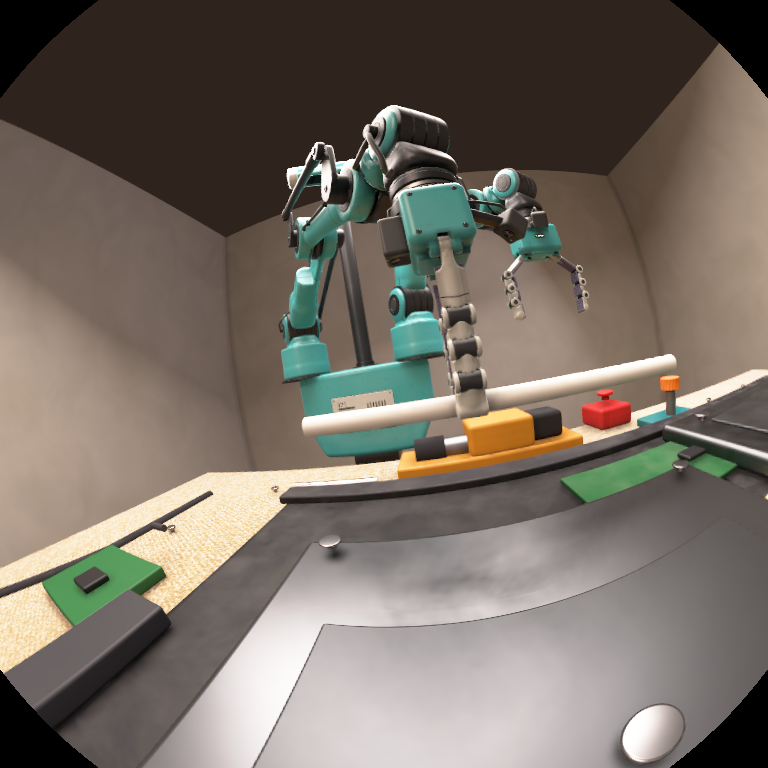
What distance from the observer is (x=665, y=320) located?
1664 millimetres

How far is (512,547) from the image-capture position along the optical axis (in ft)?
0.522

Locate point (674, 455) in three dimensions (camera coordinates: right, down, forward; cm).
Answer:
(32.9, 8.1, 20.0)

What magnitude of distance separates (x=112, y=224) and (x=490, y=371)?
2902 millimetres

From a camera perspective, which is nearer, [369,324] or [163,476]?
[163,476]

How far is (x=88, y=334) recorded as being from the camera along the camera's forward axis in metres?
0.971

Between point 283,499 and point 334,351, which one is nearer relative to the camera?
point 283,499

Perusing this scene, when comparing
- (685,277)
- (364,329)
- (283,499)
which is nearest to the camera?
(283,499)

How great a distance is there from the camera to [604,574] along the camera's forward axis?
0.332ft

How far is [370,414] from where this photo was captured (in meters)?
0.229

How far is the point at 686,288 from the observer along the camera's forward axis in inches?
51.34

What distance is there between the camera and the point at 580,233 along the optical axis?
6.187 ft

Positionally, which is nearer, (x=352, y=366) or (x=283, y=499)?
(x=283, y=499)

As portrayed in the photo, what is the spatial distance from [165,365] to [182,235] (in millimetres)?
1121

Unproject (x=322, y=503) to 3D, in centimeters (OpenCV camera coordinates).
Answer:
(-7.9, 15.4, 34.5)

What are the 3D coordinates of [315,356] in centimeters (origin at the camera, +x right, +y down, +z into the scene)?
(-20.3, -8.1, 83.4)

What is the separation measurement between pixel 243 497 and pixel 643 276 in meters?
3.259

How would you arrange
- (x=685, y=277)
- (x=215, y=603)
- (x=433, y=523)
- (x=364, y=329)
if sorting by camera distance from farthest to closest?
(x=685, y=277) > (x=364, y=329) > (x=433, y=523) > (x=215, y=603)

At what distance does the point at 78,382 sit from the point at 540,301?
10.200ft

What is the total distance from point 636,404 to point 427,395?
94.92 inches

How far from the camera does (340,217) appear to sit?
0.323 meters

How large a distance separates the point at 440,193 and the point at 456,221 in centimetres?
2.7

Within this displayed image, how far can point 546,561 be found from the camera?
0.133 meters
